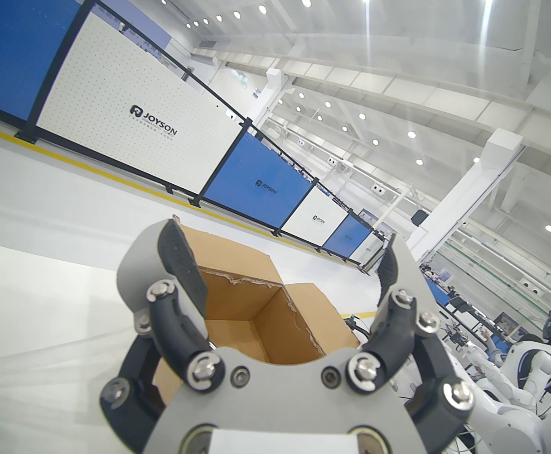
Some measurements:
What's the z-distance of the surface at column 170, row 84 from the camera, in m? A rough figure will do.
1.8

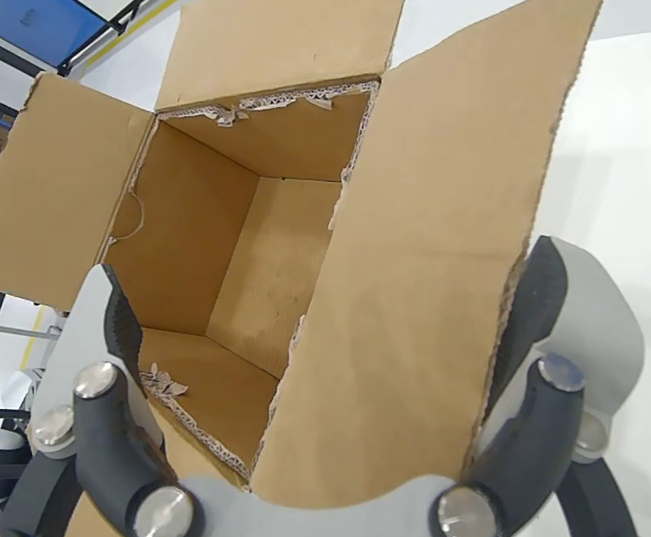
What's the z-distance of the surface at column 285, row 140 from the camera, in m? A rough figure will do.
0.4

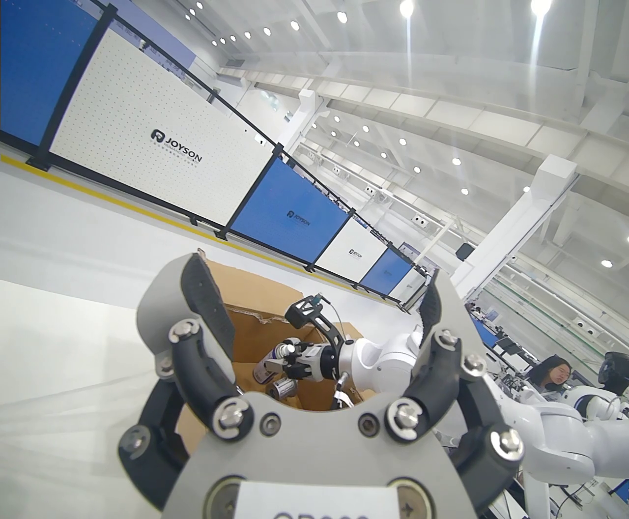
What's the z-distance of the surface at column 314, row 395 from the camera, in m? A rough figure will do.
0.6

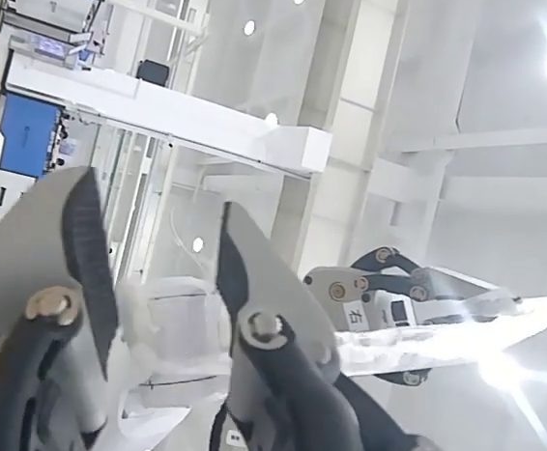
What's the z-distance of the surface at column 534, row 408 from the camera, in m? A rough figure will do.
6.6

